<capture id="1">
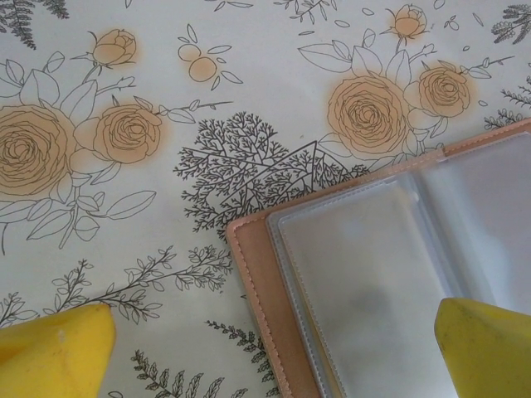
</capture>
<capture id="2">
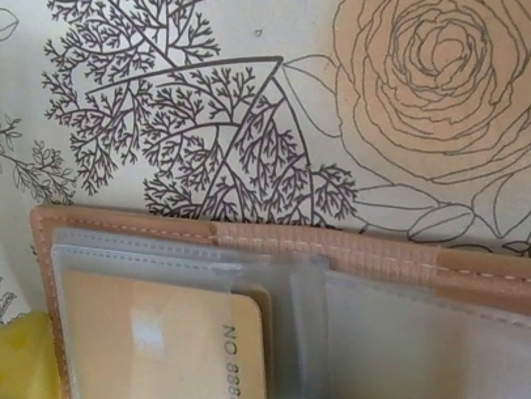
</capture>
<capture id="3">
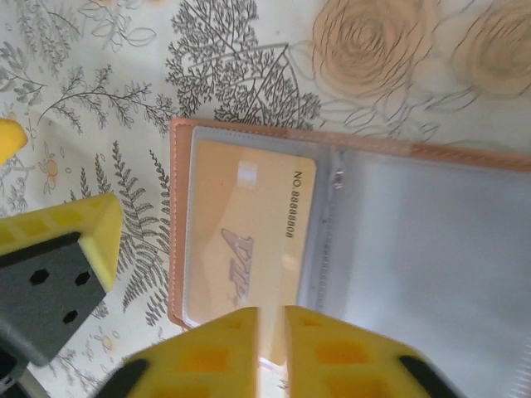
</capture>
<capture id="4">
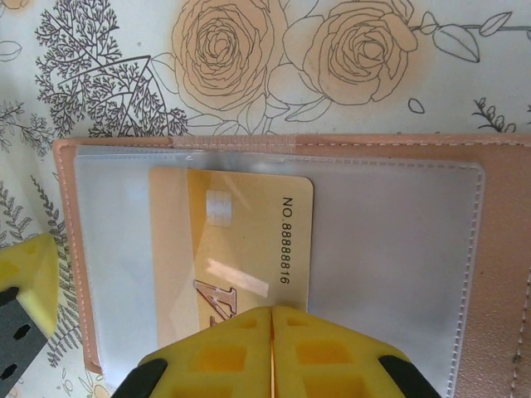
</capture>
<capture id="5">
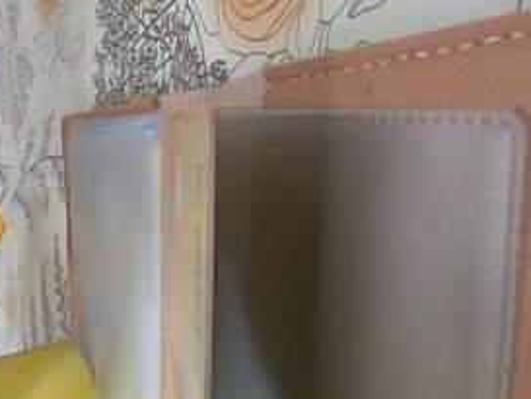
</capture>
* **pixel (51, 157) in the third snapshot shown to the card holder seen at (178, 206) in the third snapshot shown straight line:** 12.1 cm.
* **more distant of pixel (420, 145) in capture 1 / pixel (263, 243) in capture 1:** Pixel (420, 145) in capture 1.
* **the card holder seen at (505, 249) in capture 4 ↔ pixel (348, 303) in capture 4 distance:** 4.2 cm.
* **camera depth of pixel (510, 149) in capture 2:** 7.3 cm.
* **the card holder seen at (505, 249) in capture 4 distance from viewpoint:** 7.6 cm.
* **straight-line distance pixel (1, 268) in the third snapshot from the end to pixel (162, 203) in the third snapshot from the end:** 7.7 cm.
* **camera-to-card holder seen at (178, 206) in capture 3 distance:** 15.7 cm.
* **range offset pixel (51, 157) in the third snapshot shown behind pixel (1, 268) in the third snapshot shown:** 11.9 cm.
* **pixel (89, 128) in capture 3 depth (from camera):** 18.9 cm.
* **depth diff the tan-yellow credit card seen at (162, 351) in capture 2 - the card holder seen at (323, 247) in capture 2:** 2.3 cm.
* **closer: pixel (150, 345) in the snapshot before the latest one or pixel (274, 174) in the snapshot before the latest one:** Pixel (274, 174) in the snapshot before the latest one.
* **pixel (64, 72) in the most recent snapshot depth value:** 22.9 cm.
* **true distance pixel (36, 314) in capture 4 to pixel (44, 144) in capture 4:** 7.1 cm.
